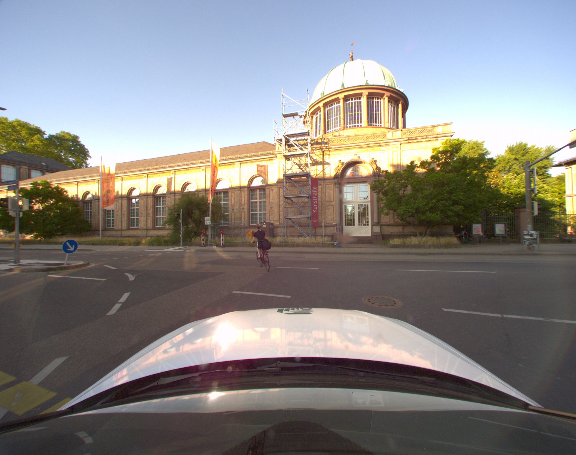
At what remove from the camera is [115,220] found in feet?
104

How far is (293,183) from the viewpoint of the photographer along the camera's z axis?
2272 centimetres

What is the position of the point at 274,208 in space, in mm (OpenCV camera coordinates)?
(-2001, -2012, 24201)

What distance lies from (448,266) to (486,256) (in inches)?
251

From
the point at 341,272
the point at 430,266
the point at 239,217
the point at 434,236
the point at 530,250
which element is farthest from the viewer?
the point at 239,217

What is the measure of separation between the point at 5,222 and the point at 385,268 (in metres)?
41.9

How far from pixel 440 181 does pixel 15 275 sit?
2149 centimetres

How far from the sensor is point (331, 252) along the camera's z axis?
48.7ft

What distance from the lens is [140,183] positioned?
30428 millimetres

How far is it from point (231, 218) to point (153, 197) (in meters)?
12.8

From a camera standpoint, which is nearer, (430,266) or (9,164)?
(430,266)

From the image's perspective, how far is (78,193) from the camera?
3429 centimetres

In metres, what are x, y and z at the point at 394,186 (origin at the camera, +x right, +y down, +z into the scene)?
(7.79, -2.94, 16.40)

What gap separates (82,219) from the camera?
3129cm

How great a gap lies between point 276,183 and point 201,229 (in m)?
9.30

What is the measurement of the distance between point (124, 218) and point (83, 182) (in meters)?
10.6

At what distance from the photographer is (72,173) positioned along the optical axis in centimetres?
4118

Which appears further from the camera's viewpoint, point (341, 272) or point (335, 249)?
point (335, 249)

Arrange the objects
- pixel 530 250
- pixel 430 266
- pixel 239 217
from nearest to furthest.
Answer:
pixel 430 266, pixel 530 250, pixel 239 217

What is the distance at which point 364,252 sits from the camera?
47.2 ft

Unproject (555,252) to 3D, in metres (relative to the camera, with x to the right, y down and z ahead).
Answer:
(15.77, 1.52, 12.90)

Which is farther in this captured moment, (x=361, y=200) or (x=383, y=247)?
(x=361, y=200)

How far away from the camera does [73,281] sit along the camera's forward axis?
6.48 metres
